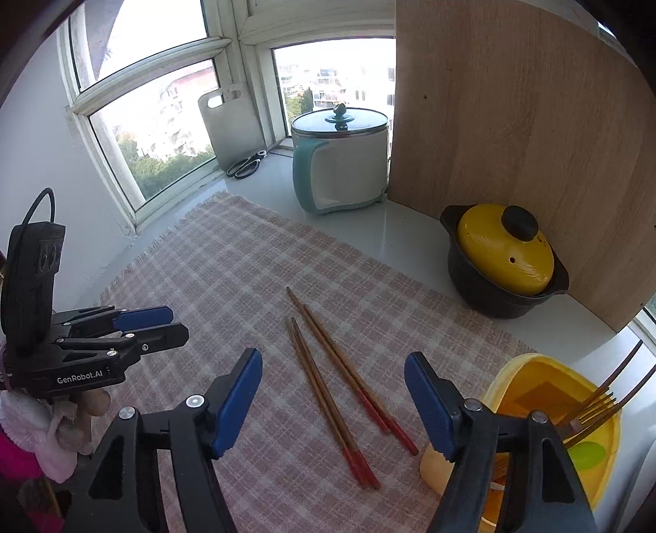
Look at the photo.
Please identify which of the surface at column 188, row 327 and the surface at column 438, row 399 is nearest the camera.
A: the surface at column 188, row 327
B: the surface at column 438, row 399
Answer: B
Of the two, the surface at column 318, row 496 and the surface at column 410, row 276, which is closest to the camera?
A: the surface at column 318, row 496
B: the surface at column 410, row 276
Answer: A
Does the surface at column 376, row 106 lie farther from the camera than the surface at column 343, row 299?
A: Yes
B: No
Answer: A
how far away is the surface at column 181, row 228 from the camera in this shot
A: 22.9 centimeters
B: 46.2 centimeters
C: 93.3 centimeters
D: 11.3 centimeters
Answer: B
distance from the surface at column 438, row 399 to the surface at column 376, row 106?
A: 110.9 centimeters
B: 54.4 centimeters
Answer: B
Distance, the surface at column 343, row 299 to the surface at column 318, row 496?
A: 42.1 centimeters
B: 23.7 centimeters
Answer: B
Taking depth into account, what's the distance between the surface at column 410, row 276 and the surface at column 188, row 327?
A: 32.0 centimeters
B: 58.2 centimeters
Answer: A
